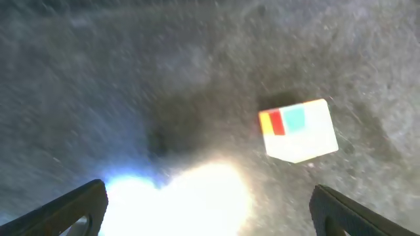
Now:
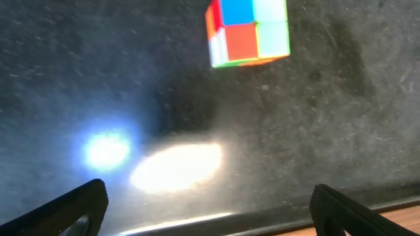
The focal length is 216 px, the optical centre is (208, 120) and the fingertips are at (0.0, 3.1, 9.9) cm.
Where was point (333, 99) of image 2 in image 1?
[368, 167]
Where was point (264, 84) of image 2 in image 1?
[309, 162]
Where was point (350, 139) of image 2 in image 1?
[390, 200]
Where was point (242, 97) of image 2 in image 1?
[294, 176]
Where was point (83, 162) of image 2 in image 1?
out of view
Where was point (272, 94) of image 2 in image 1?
[317, 170]
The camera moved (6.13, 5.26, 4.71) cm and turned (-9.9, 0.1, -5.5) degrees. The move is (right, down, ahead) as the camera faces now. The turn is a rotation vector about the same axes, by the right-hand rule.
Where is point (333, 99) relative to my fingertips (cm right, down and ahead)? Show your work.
Same point in image 1: (368, 167)
Lens distortion: small
Corrected for the turn = (368, 167) rotated by (9.9, -0.1, 5.5) degrees = (360, 144)
Disparity in y = 144 − 99 = 45 px
Pixels from centre = 144 − 120 = 24 px
Depth = (focal length × move down − pixels from centre × move ahead) / disparity = (216 × 5.26 − 24 × 4.71) / 45 = (1136.16 − 113.04) / 45 = 1023.12 / 45 = 22.7 cm
Right of the camera = (x − centre x) × depth / focal length = (333 − 208) × 22.7 / 216 = 13.1 cm
Down from the camera = (y − centre y) × depth / focal length = (99 − 120) × 22.7 / 216 = -2.2 cm
Offset = (right, down, depth) − fingertips = (13.1, -2.2, 22.7) − (0.0, 3.1, 9.9) = (13.1, -5.3, 12.8) cm
Between the fingers? no
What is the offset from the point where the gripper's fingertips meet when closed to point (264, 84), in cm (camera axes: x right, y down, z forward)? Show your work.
Same point in image 1: (309, 162)
Lens distortion: small
Corrected for the turn = (309, 162) rotated by (9.9, -0.1, 5.5) degrees = (304, 133)
Disparity in y = 133 − 84 = 49 px
Pixels from centre = 133 − 120 = 13 px
Depth = (focal length × move down − pixels from centre × move ahead) / disparity = (216 × 5.26 − 13 × 4.71) / 49 = (1136.16 − 61.23) / 49 = 1074.93 / 49 = 21.9 cm
Right of the camera = (x − centre x) × depth / focal length = (264 − 208) × 21.9 / 216 = 5.7 cm
Down from the camera = (y − centre y) × depth / focal length = (84 − 120) × 21.9 / 216 = -3.6 cm
Offset = (right, down, depth) − fingertips = (5.7, -3.6, 21.9) − (0.0, 3.1, 9.9) = (5.7, -6.7, 12.0) cm
Between the fingers? no
